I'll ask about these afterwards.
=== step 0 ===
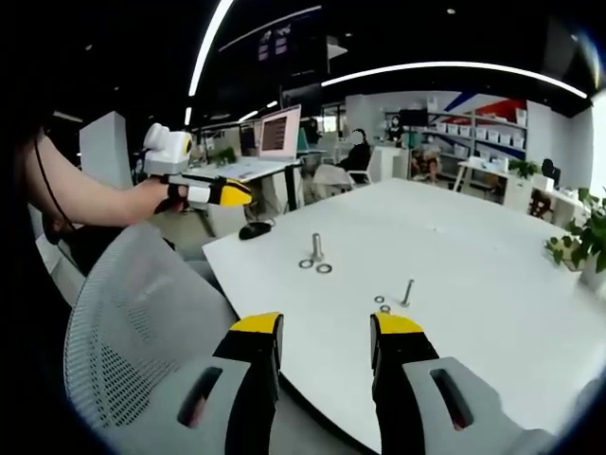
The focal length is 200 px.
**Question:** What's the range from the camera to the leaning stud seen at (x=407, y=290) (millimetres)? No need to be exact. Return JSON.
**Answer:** {"answer_mm": 307}

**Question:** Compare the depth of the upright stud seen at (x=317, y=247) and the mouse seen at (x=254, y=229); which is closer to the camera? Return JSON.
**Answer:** {"answer": "upright stud"}

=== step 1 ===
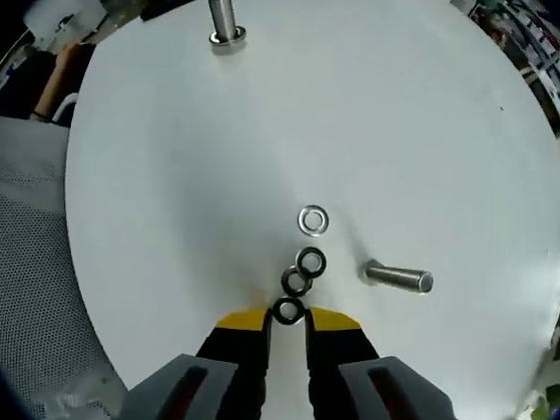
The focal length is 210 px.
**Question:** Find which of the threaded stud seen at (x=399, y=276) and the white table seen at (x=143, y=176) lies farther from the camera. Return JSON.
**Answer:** {"answer": "white table"}

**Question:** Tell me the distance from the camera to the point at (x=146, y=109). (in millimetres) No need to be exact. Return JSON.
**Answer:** {"answer_mm": 150}

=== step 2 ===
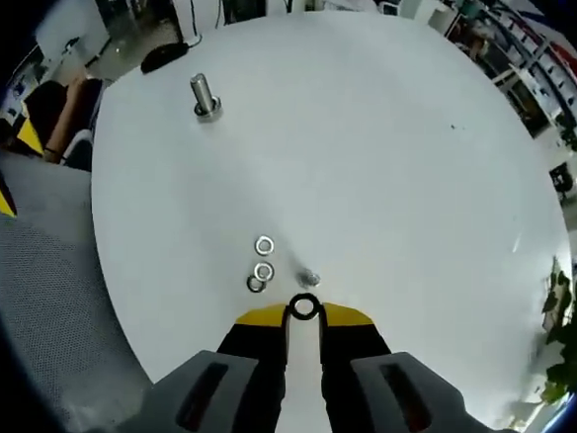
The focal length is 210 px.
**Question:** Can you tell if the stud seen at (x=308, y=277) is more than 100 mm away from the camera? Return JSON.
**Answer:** {"answer": true}

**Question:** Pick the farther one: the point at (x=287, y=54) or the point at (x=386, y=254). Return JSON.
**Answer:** {"answer": "point at (x=287, y=54)"}

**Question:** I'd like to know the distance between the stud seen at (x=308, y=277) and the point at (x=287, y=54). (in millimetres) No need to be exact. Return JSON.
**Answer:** {"answer_mm": 355}

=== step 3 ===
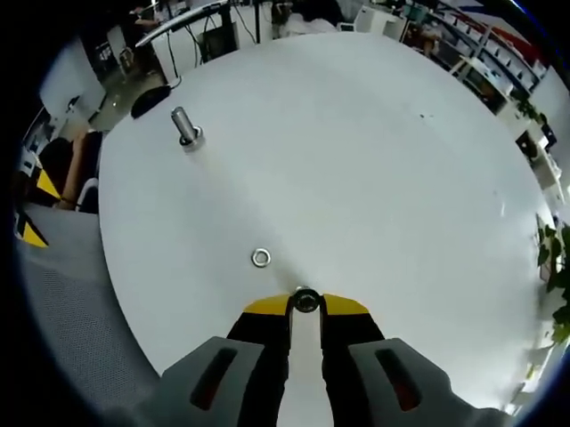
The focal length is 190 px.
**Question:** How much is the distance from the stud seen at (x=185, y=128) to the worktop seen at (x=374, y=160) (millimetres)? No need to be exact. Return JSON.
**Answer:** {"answer_mm": 246}

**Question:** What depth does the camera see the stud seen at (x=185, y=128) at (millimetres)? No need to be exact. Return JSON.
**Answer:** {"answer_mm": 191}

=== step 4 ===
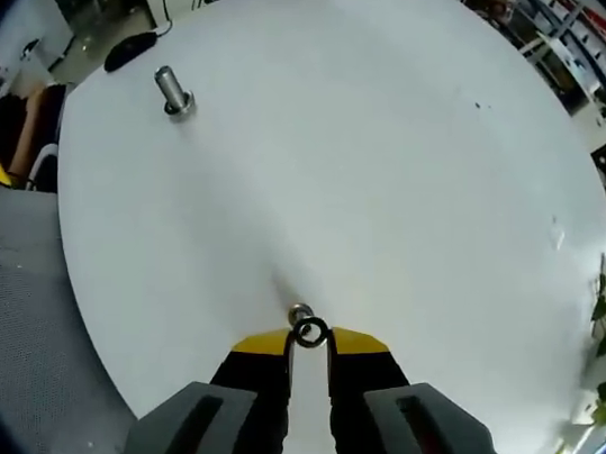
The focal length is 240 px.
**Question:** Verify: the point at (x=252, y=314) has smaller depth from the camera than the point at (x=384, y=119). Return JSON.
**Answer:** {"answer": true}

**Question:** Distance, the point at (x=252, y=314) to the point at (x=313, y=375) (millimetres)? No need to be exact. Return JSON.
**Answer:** {"answer_mm": 71}

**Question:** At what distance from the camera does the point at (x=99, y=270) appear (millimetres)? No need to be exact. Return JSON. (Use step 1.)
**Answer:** {"answer_mm": 122}

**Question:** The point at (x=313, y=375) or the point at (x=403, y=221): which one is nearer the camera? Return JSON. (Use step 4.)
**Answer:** {"answer": "point at (x=313, y=375)"}

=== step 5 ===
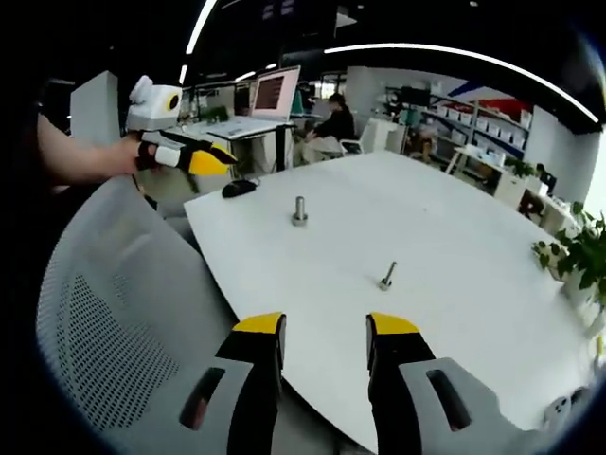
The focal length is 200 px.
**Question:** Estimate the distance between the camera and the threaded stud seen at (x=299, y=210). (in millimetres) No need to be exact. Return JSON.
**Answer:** {"answer_mm": 443}

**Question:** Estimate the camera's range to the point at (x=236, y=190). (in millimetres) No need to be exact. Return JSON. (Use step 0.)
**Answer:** {"answer_mm": 276}

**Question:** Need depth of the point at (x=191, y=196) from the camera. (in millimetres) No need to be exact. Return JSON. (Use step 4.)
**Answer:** {"answer_mm": 199}

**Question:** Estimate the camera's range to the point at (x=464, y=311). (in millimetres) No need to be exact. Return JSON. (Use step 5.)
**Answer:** {"answer_mm": 267}

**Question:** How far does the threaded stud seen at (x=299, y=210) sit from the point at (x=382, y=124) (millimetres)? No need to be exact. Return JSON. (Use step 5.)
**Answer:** {"answer_mm": 3506}

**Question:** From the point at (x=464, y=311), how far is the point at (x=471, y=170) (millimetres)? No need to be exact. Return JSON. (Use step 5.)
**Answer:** {"answer_mm": 4762}

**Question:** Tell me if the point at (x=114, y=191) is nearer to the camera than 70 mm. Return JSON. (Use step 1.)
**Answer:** {"answer": false}

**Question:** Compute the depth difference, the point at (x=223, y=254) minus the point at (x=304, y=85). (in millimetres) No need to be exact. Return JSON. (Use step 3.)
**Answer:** {"answer_mm": -102}

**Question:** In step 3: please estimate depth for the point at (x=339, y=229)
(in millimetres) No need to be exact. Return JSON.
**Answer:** {"answer_mm": 187}

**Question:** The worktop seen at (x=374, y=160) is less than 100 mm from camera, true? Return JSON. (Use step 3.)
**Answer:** {"answer": false}

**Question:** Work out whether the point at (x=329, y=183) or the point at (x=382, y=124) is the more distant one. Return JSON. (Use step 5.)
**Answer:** {"answer": "point at (x=382, y=124)"}

